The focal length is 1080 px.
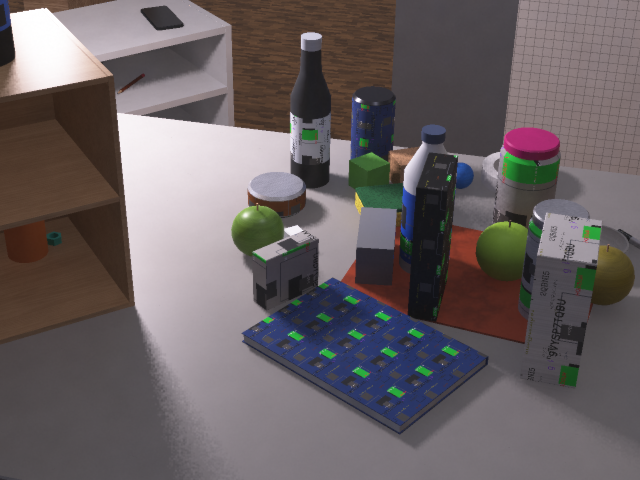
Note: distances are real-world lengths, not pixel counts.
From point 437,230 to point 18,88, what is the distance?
0.501 m

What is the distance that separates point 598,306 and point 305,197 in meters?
0.449

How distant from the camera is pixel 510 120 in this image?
290.1 cm

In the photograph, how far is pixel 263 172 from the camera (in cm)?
167.7

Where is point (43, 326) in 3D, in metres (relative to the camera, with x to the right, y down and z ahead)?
(-0.337, 0.105, 1.318)

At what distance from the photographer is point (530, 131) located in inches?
58.27

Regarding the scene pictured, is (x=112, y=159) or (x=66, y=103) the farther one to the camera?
(x=66, y=103)

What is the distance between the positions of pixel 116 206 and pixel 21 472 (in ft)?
1.129

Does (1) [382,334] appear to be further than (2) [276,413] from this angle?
Yes

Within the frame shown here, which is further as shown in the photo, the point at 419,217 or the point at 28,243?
the point at 28,243

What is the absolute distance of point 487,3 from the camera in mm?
2941

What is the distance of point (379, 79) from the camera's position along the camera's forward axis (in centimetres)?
434.8

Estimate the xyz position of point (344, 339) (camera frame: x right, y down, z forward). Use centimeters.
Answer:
(2.9, 11.9, 129.3)

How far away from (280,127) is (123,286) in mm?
2636

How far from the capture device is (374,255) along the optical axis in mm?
1388

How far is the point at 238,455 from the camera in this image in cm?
114.0

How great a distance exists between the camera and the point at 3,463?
112.5 cm
